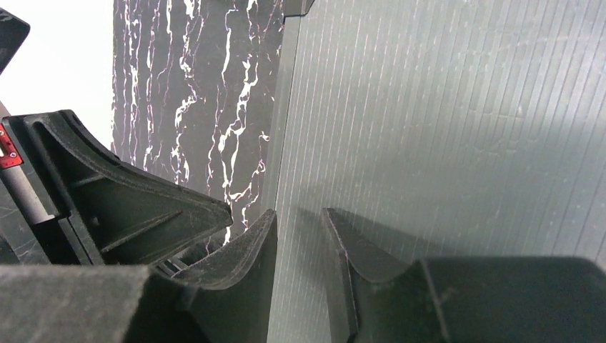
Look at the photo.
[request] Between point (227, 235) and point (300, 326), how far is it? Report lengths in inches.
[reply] 8.8
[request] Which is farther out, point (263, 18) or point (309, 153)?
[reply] point (263, 18)
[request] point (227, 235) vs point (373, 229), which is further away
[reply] point (227, 235)
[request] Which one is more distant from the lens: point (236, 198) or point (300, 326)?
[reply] point (236, 198)
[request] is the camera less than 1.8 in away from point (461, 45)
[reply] no
